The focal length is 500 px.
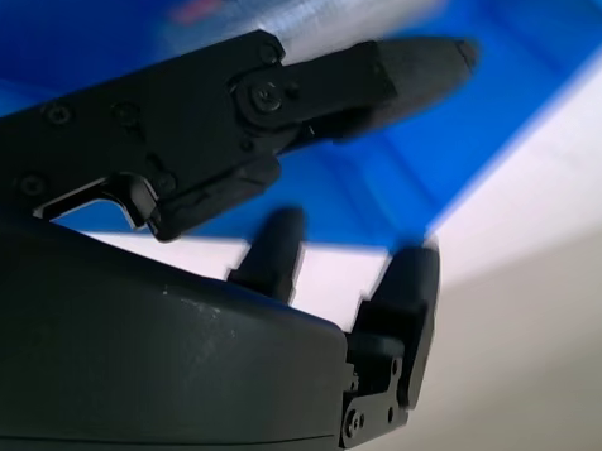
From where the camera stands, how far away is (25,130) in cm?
6.7

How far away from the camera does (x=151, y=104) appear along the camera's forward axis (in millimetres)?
76

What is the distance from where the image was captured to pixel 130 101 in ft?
0.244

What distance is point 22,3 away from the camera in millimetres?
184

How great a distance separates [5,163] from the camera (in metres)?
0.066

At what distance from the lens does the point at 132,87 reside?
2.94 inches
